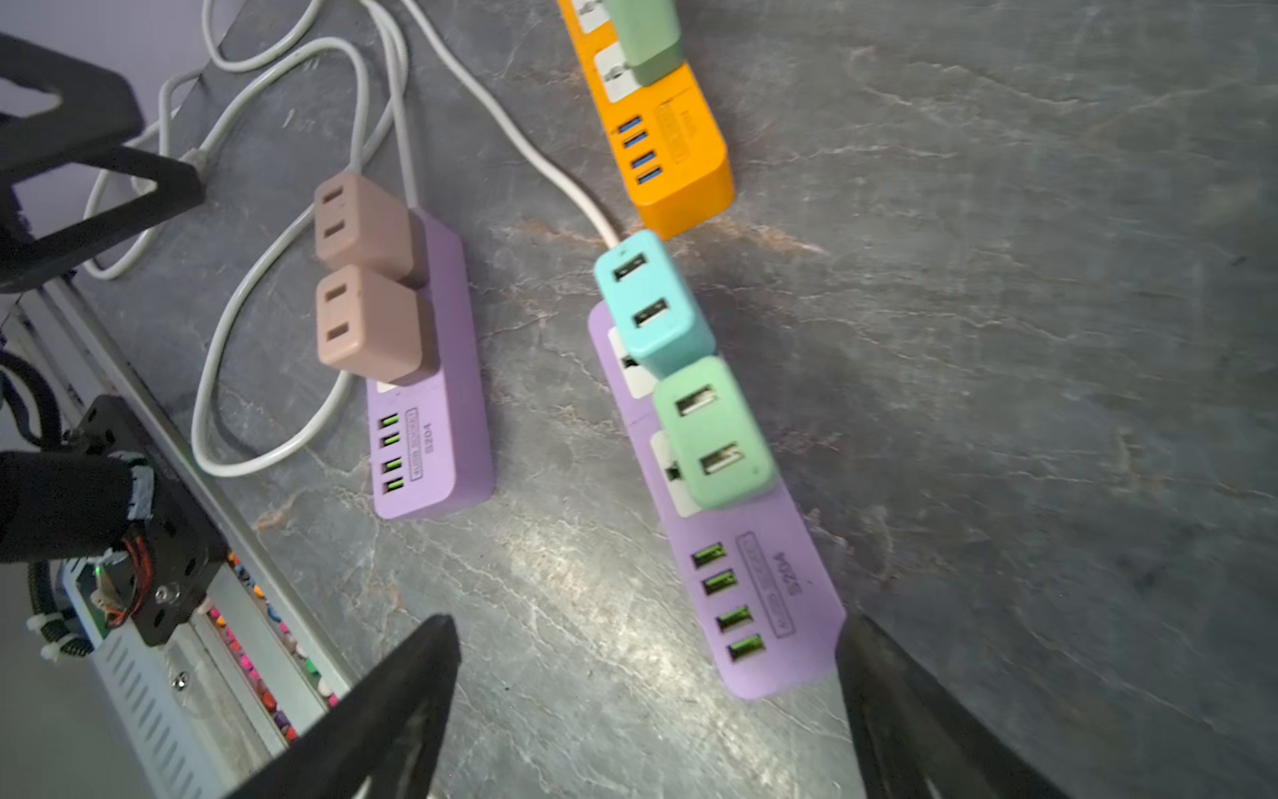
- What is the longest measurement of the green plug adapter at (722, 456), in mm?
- 40 mm
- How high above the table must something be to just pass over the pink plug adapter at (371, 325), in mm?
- 76 mm
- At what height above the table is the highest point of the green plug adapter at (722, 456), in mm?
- 77 mm
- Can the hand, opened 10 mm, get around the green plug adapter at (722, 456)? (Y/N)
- N
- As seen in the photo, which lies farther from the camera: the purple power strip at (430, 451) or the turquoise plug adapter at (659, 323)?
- the purple power strip
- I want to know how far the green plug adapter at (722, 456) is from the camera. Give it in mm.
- 133 mm
